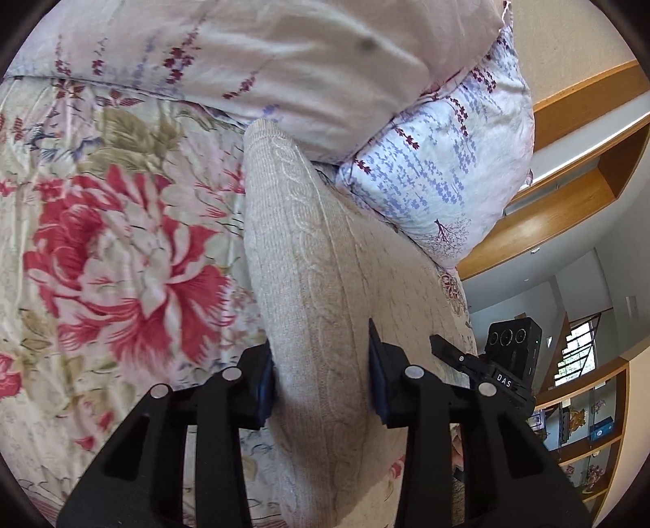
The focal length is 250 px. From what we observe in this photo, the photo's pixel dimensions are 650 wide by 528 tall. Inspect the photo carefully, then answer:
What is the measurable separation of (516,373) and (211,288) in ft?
1.007

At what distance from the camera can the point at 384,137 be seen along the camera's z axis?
26.8 centimetres

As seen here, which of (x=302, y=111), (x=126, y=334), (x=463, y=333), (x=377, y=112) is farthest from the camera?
(x=463, y=333)

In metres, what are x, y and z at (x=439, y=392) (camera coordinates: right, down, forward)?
(0.037, 0.040, 0.066)

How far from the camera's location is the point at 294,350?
8.5cm

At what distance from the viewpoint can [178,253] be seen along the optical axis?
0.120 m

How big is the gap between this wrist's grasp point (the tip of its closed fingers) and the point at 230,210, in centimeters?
9.6

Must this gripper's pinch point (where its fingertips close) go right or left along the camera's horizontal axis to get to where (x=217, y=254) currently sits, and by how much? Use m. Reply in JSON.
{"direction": "left", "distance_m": 0.061}

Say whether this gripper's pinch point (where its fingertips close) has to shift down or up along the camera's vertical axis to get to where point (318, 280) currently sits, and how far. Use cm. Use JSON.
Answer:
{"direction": "up", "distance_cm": 2.9}

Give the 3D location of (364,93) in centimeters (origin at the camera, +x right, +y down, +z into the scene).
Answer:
(3.7, -15.8, 18.8)

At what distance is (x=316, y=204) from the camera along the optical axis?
113mm

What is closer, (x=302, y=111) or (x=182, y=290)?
(x=182, y=290)

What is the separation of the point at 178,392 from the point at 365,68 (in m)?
0.245

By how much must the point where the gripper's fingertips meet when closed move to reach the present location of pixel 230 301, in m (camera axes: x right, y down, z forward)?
(-0.052, -0.015, 0.000)

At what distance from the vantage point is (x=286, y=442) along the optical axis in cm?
7.9

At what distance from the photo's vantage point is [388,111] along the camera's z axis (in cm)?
23.0

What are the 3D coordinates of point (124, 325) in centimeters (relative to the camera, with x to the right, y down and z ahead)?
(-9.2, 2.7, 8.5)

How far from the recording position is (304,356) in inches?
3.28

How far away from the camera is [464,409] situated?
0.061 metres

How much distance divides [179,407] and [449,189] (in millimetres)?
372

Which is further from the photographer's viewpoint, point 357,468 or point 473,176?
point 473,176

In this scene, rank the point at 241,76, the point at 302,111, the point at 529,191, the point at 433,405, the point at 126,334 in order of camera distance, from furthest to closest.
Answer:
the point at 529,191 > the point at 302,111 > the point at 241,76 > the point at 126,334 > the point at 433,405

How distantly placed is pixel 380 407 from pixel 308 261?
6.0 centimetres

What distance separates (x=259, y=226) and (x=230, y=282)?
46mm

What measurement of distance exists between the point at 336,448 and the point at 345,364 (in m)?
0.034

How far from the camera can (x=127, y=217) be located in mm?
102

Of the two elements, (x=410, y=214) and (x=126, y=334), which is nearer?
(x=126, y=334)
